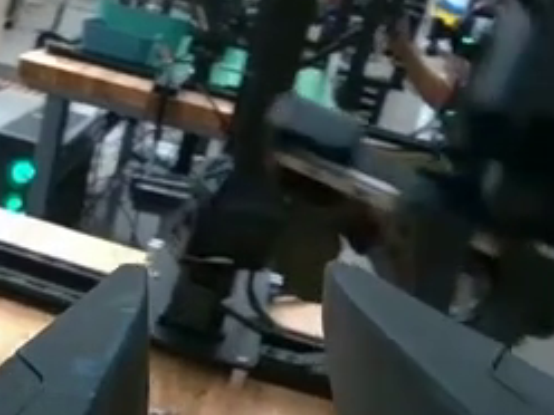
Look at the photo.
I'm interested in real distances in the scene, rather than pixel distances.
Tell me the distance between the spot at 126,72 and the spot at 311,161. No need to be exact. 1534 millimeters
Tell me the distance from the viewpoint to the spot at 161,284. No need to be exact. 712 millimeters
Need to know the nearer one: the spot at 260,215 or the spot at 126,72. The spot at 260,215
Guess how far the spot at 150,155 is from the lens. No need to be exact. 2999 millimeters
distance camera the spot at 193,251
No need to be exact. 624 millimeters
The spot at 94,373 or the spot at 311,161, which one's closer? The spot at 94,373
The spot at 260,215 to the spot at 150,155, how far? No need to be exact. 2450 millimeters
